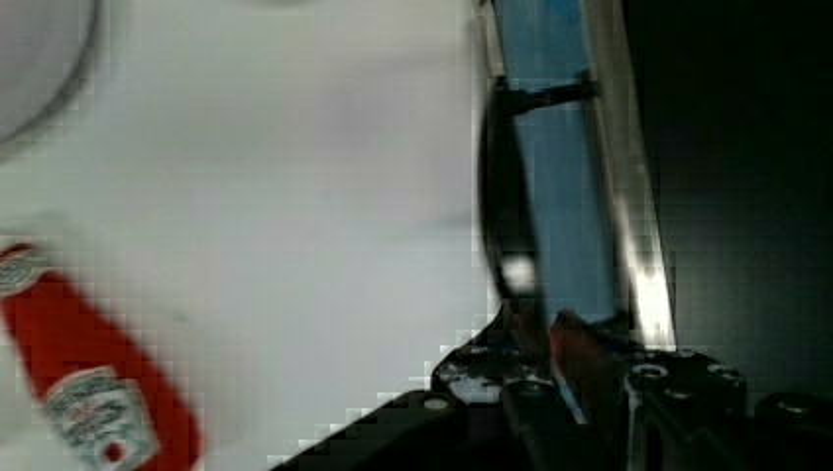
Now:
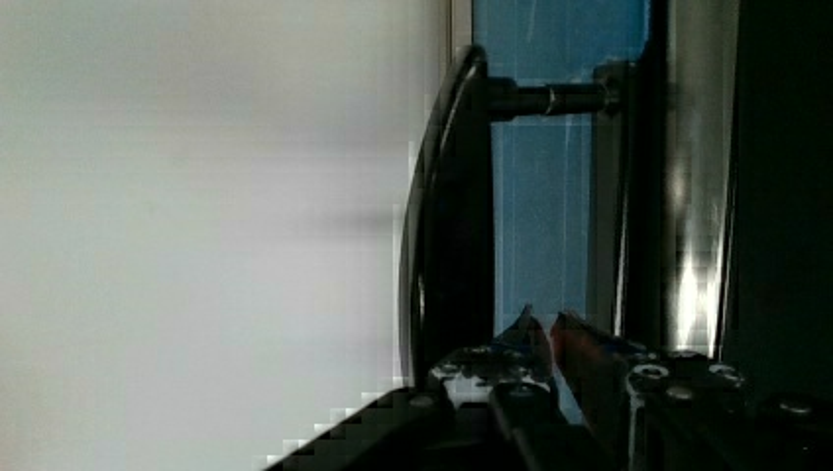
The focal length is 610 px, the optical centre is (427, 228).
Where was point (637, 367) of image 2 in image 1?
on the gripper
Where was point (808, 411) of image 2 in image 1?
on the gripper
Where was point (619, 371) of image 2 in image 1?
on the gripper
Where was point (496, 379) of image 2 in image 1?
on the gripper
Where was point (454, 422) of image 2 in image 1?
on the gripper
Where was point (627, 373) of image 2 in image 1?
on the gripper
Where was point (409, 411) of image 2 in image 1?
on the gripper
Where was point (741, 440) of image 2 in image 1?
on the gripper
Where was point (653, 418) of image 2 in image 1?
on the gripper
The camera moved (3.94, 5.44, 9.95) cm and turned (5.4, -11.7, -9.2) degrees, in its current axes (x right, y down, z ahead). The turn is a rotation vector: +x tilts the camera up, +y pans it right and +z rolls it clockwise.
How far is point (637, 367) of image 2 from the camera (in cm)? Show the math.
In image 1: it moves with the camera, so can't triangulate
Depth by eye ≈ 12.9 cm
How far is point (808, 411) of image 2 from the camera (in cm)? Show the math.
In image 1: it moves with the camera, so can't triangulate
Depth by eye ≈ 10.7 cm
